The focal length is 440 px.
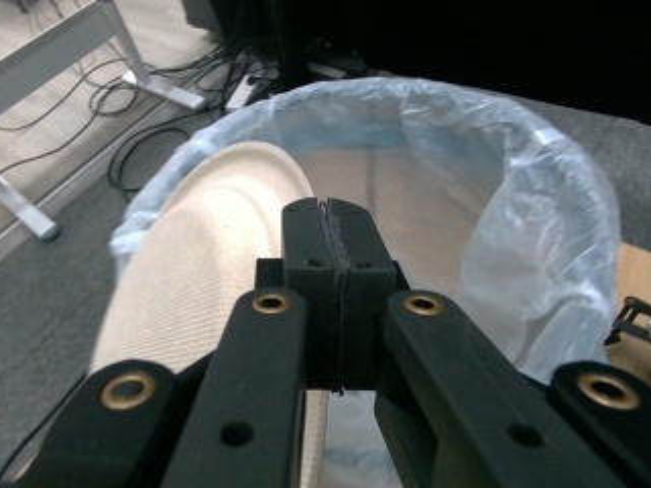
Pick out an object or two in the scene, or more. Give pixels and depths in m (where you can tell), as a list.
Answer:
- liner bag (521,232): 0.240 m
- paper plate (198,253)

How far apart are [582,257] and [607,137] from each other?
151.0 cm

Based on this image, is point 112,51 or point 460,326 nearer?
point 460,326

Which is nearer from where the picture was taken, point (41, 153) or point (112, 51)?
point (41, 153)

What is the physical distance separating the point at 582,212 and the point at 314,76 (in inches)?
68.18

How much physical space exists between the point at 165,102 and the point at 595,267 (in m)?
1.943

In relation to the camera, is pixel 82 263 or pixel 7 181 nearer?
pixel 82 263

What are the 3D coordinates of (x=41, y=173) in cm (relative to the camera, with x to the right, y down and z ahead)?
(-114.0, -28.3, 168.7)

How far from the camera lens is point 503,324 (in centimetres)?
24.2

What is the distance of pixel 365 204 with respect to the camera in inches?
14.20

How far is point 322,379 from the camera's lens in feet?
0.304

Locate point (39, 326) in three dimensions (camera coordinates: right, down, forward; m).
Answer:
(-0.879, 0.253, 1.289)

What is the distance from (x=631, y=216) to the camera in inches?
50.51

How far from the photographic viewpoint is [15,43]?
7.099 feet

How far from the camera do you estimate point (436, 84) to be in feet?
0.906

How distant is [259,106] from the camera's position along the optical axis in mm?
285

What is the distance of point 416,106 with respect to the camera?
28.2cm

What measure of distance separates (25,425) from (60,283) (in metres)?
0.448
